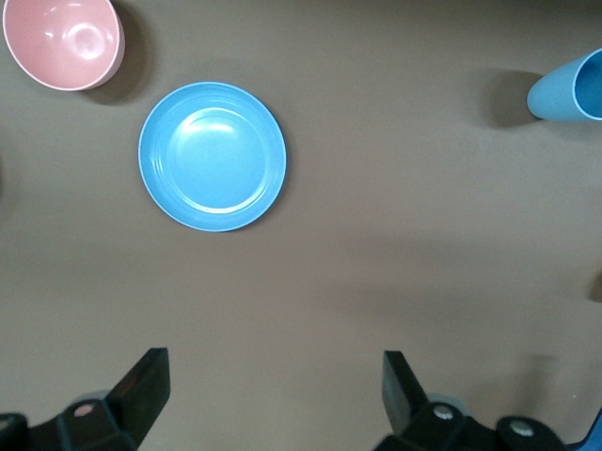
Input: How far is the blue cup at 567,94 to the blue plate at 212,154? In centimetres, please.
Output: around 44.2 cm
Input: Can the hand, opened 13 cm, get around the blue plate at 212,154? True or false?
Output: false
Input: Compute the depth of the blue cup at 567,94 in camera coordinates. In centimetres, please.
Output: around 41.1 cm
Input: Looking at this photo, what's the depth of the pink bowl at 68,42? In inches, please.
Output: around 18.5 in
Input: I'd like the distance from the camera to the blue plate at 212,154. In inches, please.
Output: around 19.9 in
